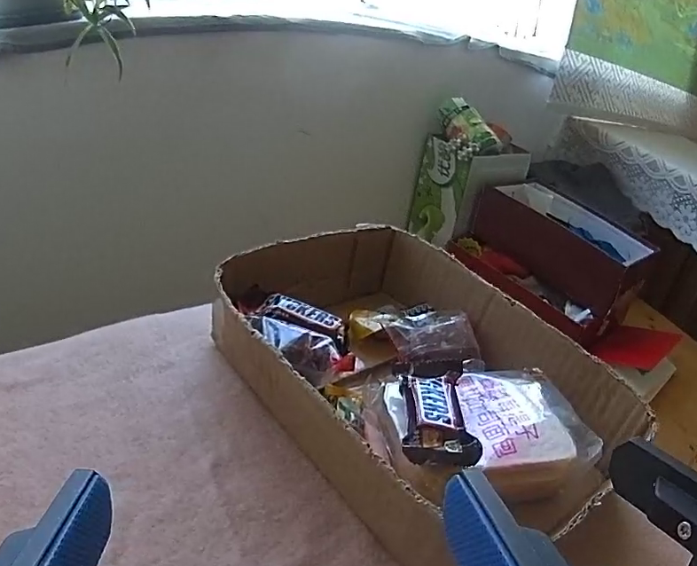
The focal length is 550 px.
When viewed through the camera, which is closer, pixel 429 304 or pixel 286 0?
pixel 429 304

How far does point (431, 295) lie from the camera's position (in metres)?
0.425

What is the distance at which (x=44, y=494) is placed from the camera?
0.245m

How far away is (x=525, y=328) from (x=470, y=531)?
28.3 centimetres

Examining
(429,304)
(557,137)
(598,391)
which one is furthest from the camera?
(557,137)

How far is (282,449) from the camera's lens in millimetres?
305

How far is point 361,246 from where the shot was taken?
1.400ft

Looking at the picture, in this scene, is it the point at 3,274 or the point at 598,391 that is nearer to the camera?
the point at 598,391

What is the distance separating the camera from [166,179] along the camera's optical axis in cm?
75.2

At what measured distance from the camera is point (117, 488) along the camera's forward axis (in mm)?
262

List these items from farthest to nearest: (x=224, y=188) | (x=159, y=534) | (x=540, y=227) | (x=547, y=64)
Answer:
(x=547, y=64)
(x=540, y=227)
(x=224, y=188)
(x=159, y=534)

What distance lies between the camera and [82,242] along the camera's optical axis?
28.19 inches

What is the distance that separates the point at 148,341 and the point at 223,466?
0.400ft

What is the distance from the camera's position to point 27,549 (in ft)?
0.231

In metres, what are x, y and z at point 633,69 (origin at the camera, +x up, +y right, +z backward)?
(0.582, 0.780, -1.250)

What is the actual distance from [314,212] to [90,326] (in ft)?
1.396

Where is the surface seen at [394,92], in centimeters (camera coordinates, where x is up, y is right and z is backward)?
(33.3, 8.6, -91.6)

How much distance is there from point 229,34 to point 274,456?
0.616m

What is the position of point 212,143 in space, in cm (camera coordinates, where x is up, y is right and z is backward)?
(20.9, -19.6, -77.1)

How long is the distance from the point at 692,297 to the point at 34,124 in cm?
153.2

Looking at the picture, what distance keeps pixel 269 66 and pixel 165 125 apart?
7.02 inches

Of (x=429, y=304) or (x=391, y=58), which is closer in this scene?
(x=429, y=304)

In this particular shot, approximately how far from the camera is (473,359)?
364 mm
